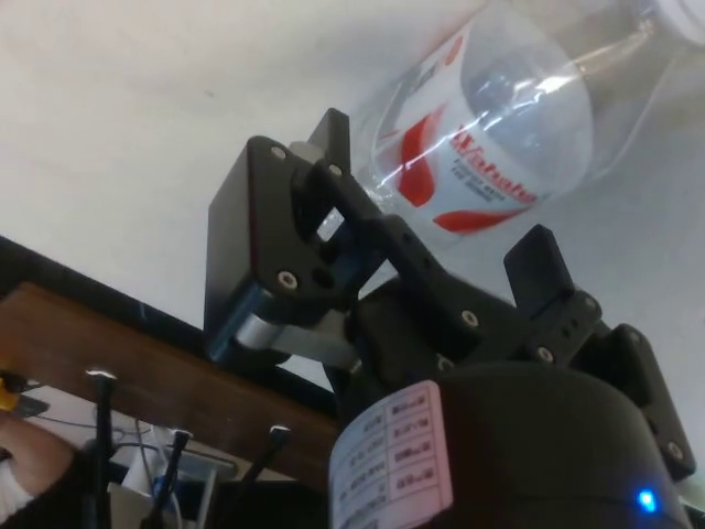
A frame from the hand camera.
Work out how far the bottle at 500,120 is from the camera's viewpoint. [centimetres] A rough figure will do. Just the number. 21
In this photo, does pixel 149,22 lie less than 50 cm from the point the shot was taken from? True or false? true
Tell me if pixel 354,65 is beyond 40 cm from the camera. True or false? false
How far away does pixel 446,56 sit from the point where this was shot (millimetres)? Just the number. 228
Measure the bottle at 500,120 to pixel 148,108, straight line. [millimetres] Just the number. 195
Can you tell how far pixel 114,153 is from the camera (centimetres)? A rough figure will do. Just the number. 37
